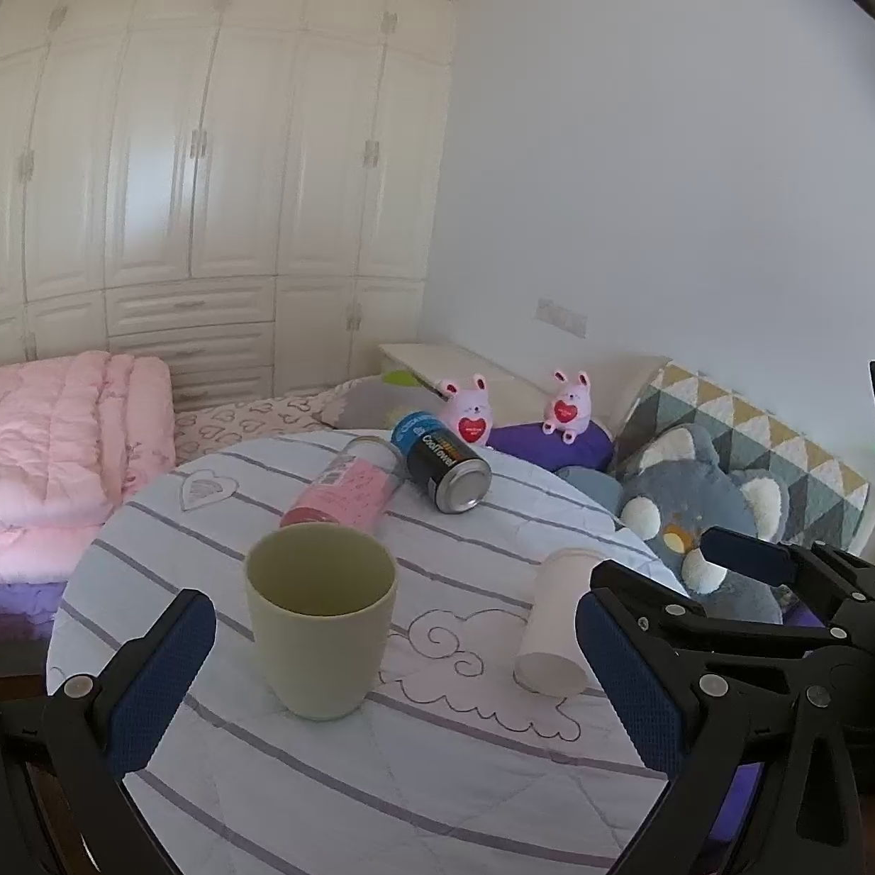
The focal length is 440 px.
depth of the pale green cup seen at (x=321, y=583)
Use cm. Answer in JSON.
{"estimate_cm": 25.1}
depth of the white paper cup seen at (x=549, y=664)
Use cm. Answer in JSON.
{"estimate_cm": 24.6}
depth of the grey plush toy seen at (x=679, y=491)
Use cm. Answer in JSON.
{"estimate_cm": 76.4}
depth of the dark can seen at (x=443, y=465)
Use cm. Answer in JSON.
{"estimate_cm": 42.1}
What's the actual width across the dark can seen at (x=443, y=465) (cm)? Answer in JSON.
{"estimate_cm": 6.3}
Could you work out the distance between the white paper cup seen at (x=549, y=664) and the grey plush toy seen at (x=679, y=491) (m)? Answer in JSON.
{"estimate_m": 0.719}
